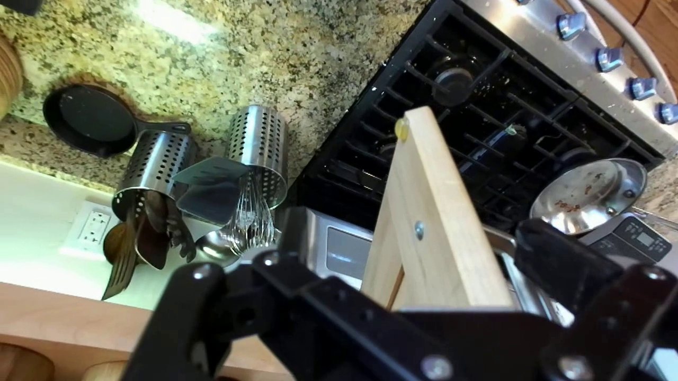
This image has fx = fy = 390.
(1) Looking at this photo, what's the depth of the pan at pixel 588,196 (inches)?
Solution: 38.8 in
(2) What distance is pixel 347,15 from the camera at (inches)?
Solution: 26.0 in
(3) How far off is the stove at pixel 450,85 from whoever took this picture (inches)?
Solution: 30.0 in
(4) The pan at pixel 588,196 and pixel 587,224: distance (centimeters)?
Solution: 7.9 cm
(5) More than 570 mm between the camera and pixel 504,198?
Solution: Yes
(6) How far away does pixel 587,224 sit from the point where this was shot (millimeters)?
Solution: 1012 mm
